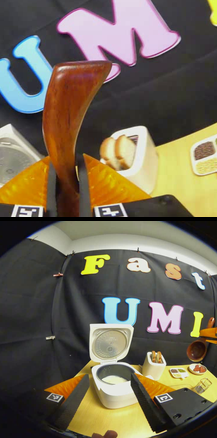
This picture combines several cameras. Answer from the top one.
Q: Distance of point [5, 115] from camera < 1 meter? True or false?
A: true
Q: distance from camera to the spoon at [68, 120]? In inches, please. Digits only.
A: 3.9
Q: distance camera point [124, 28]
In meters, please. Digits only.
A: 0.588
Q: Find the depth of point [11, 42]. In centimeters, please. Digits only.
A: 62.0
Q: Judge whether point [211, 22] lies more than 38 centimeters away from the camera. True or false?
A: true
